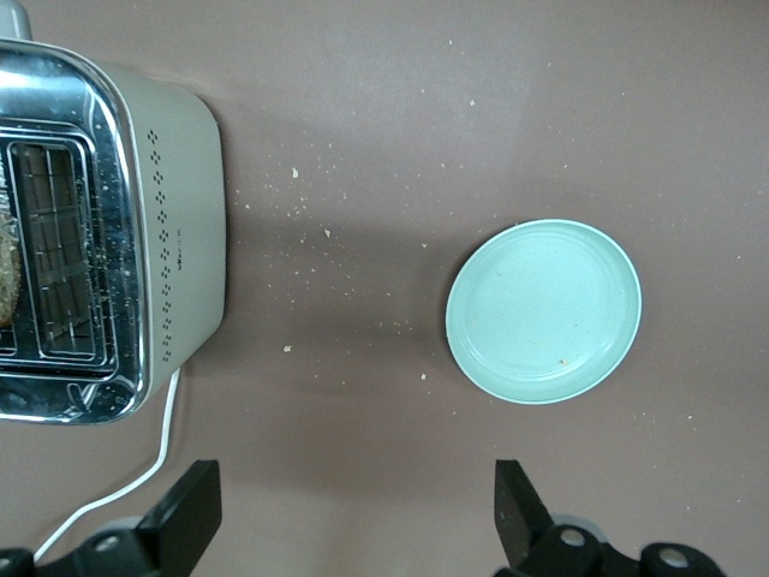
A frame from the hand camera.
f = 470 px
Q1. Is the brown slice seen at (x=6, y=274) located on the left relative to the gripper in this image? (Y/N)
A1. Y

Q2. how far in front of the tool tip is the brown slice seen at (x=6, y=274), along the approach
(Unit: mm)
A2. 137

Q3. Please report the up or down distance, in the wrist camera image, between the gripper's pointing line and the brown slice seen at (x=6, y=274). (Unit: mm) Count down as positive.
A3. -63

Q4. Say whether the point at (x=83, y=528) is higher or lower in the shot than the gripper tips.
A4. lower

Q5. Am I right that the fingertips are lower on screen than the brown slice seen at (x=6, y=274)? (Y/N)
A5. Y

